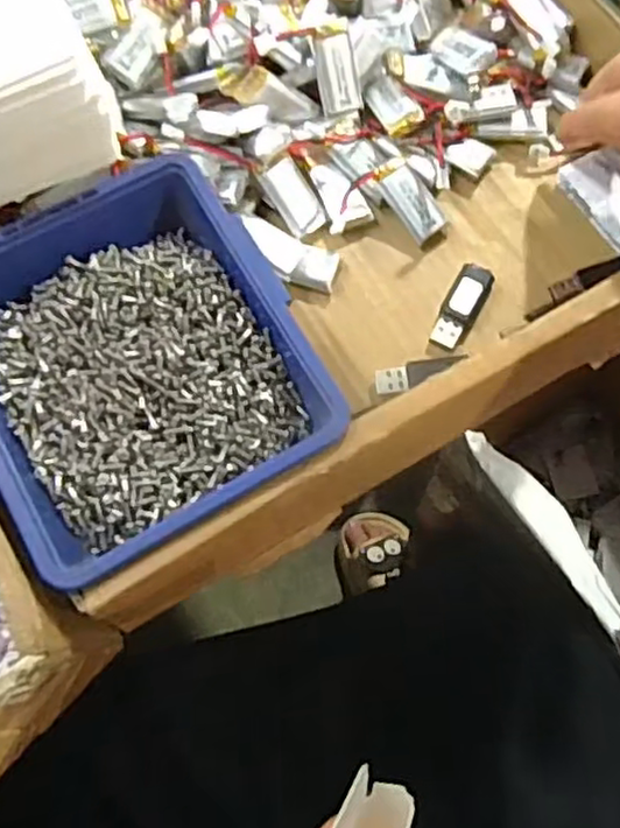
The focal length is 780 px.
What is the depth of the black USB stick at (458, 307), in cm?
36.7
